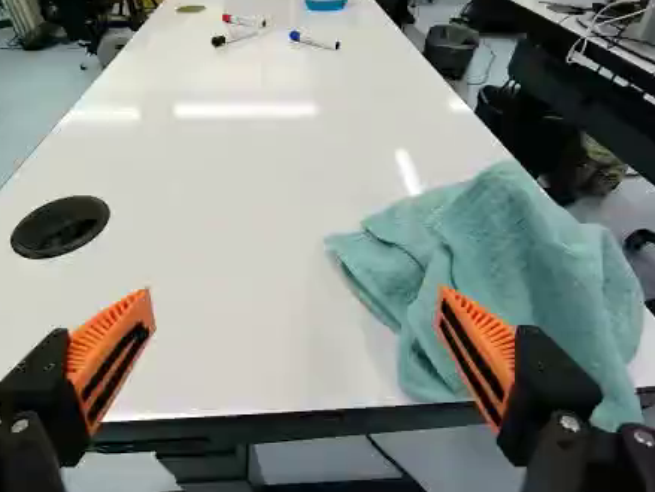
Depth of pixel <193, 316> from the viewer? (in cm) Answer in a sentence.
The range from the camera to pixel <193, 316> is 24 centimeters.
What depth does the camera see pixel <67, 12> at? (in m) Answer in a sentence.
The camera is separated from pixel <67, 12> by 2.70 meters.
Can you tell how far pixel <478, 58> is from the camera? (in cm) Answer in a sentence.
Seen from the camera, pixel <478, 58> lies at a depth of 275 centimeters.
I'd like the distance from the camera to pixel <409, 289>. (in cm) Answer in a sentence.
The depth of pixel <409, 289> is 27 centimeters.
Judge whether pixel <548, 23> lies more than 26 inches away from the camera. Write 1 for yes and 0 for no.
1
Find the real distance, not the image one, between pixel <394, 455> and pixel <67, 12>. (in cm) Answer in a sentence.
Measured point to point, pixel <394, 455> and pixel <67, 12> are 392 centimeters apart.
